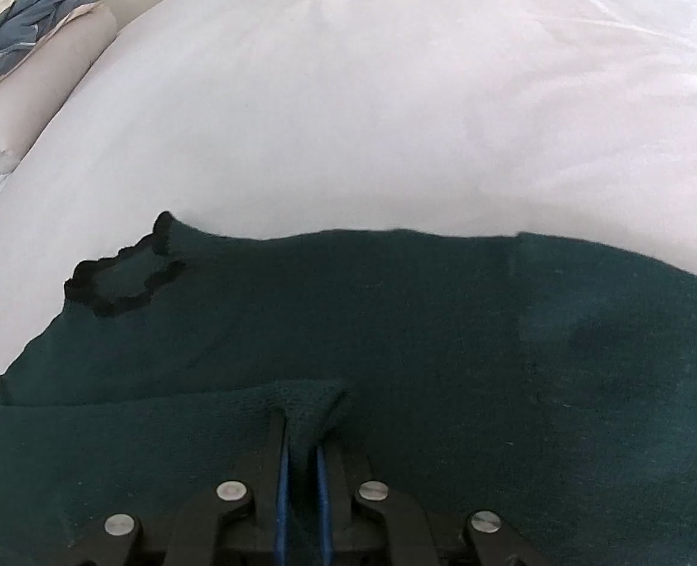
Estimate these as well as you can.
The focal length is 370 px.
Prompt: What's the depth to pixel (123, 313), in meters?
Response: About 0.197 m from the camera.

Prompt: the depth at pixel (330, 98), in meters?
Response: Estimated at 0.232 m.

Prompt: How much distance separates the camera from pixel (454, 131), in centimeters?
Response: That's 18.6 cm.

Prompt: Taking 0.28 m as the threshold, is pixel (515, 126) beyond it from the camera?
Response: no

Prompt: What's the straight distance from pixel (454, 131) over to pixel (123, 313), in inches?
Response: I'd say 8.8 in.

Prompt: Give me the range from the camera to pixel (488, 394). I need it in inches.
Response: I'd say 4.6 in.

